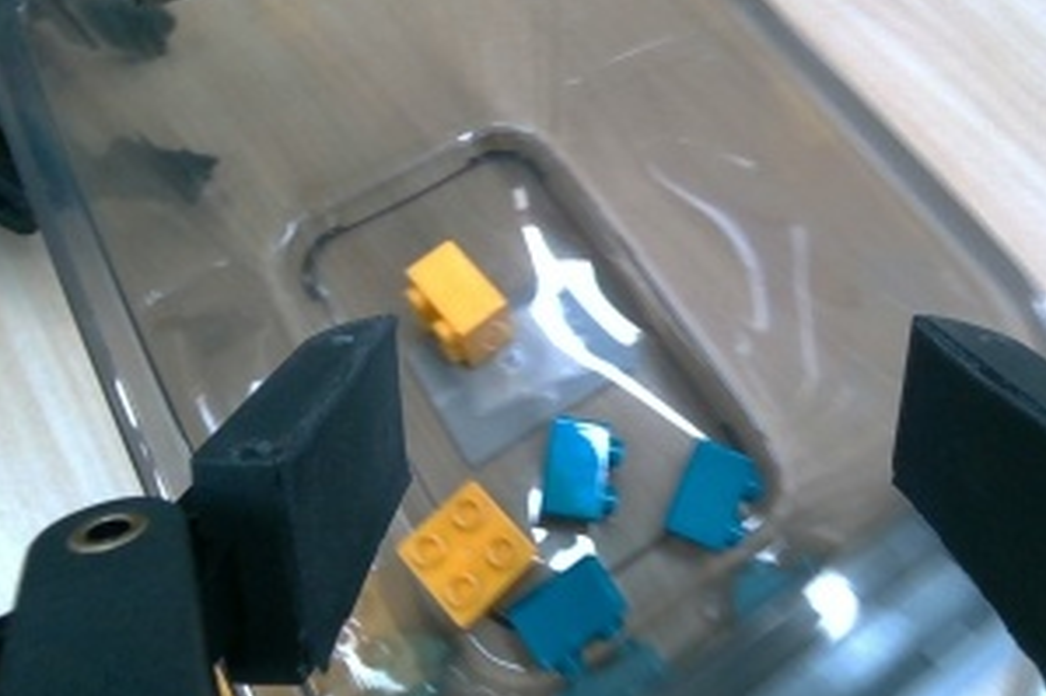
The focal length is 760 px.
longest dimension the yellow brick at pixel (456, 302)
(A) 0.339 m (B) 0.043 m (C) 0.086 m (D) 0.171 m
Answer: (B)
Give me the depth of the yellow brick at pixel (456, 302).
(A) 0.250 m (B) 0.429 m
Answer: (A)
